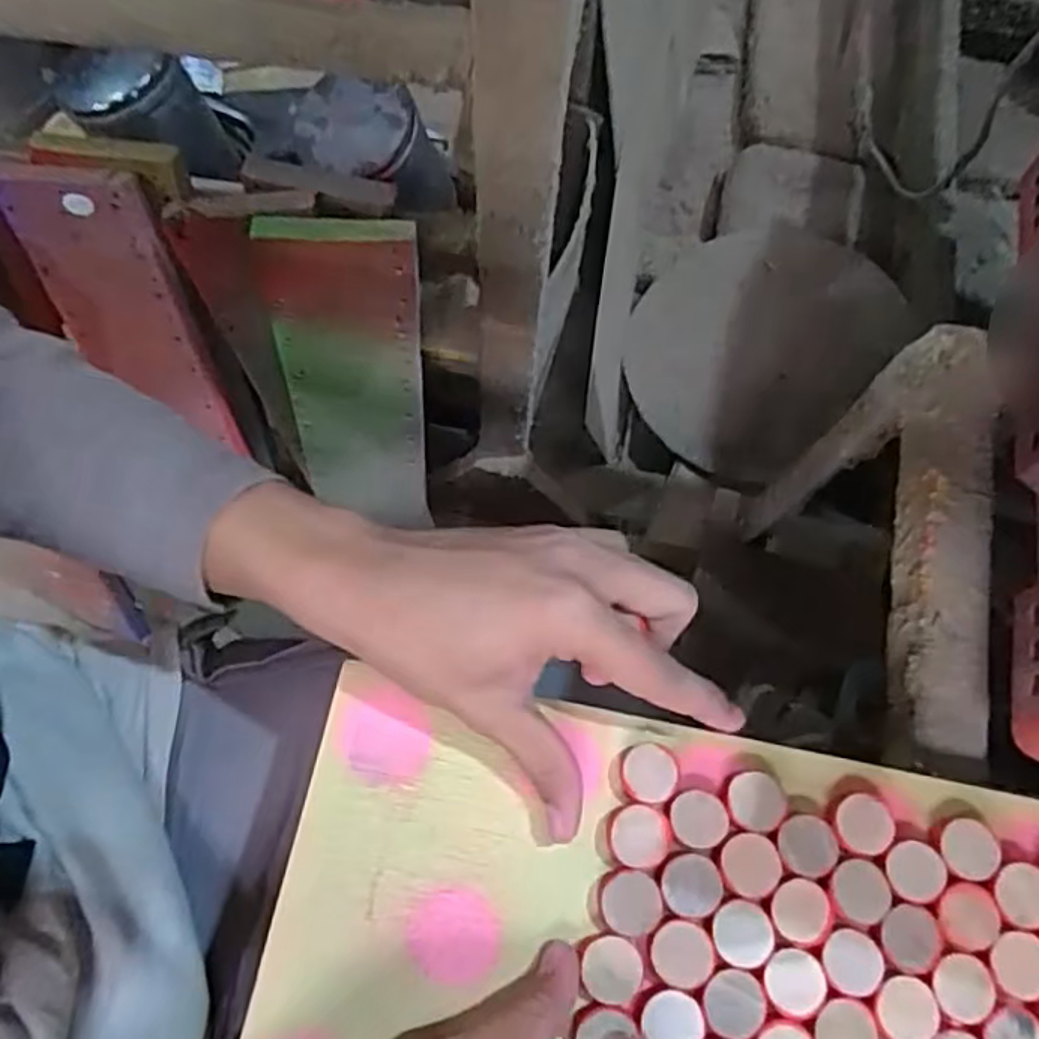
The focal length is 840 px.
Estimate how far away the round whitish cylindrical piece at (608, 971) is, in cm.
29.8
